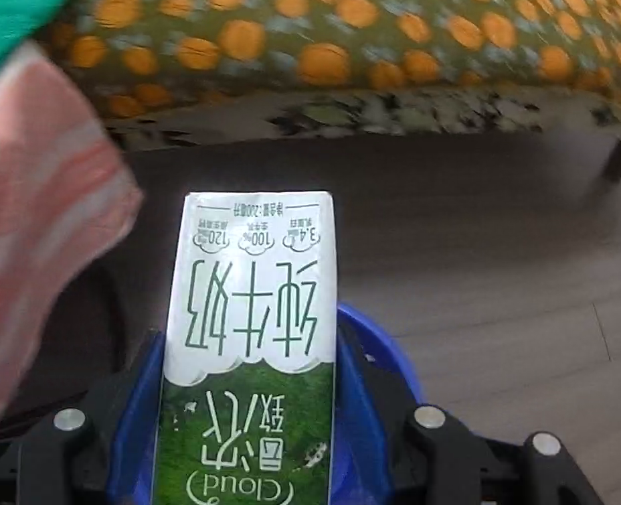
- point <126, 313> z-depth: 60.2 cm
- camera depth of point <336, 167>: 77.7 cm
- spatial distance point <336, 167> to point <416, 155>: 17.4 cm
